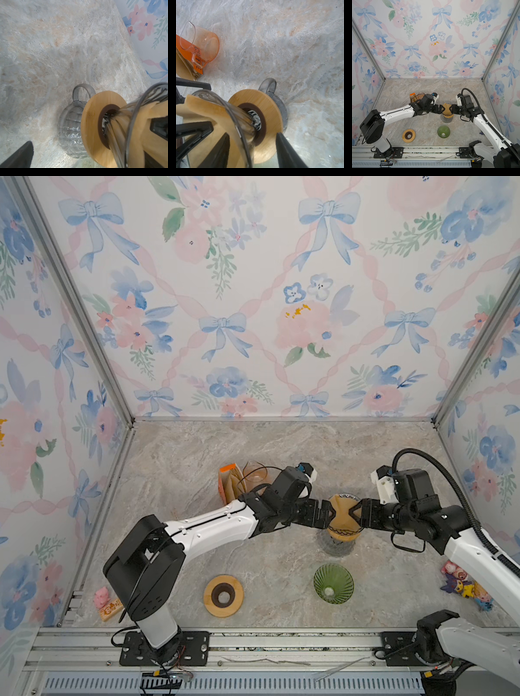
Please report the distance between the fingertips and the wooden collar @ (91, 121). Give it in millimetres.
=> 40 mm
